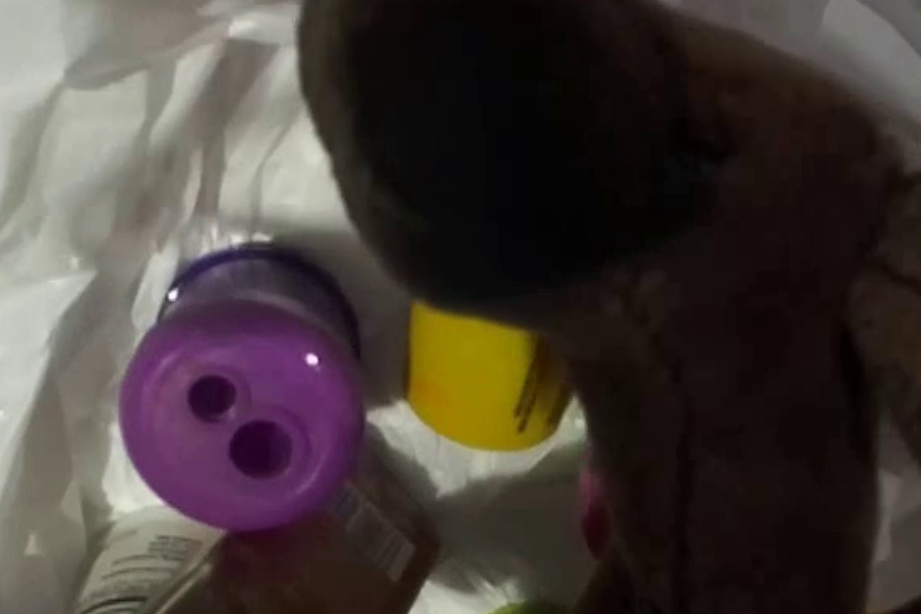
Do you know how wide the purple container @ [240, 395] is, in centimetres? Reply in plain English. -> Measured across, the purple container @ [240, 395] comes to 4.4 centimeters.
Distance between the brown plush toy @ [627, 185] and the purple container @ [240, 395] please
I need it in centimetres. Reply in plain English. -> The straight-line distance between the brown plush toy @ [627, 185] and the purple container @ [240, 395] is 12.6 centimeters.
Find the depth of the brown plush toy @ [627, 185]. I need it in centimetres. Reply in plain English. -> The distance from the camera to the brown plush toy @ [627, 185] is 10.4 centimeters.
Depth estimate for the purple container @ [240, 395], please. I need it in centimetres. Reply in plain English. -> Along the camera's viewing axis, the purple container @ [240, 395] is 21.4 centimeters out.
